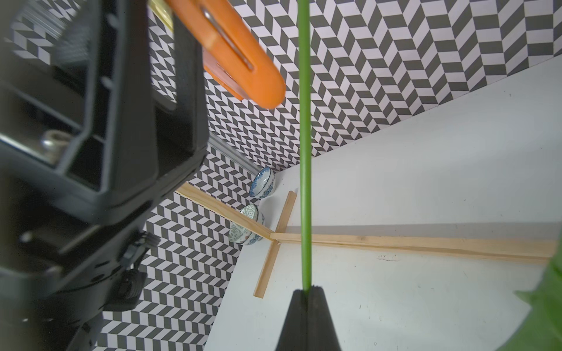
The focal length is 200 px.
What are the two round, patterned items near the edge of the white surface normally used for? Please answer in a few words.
Holding food
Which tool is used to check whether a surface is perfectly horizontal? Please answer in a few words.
A spirit level
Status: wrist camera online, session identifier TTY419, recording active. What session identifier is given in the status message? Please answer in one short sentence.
The session identifier is TTY419.
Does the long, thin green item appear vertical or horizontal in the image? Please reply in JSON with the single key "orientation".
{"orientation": "vertical"}
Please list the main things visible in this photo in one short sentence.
The photo shows a thin green rod, black mechanical parts, an orange slotted piece, pale wooden strips, two patterned bowls, a white surface and a black, white and grey patterned backdrop.
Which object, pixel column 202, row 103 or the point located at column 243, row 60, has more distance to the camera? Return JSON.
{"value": "pixel column 202, row 103"}
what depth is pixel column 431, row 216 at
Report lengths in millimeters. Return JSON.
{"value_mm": 293}
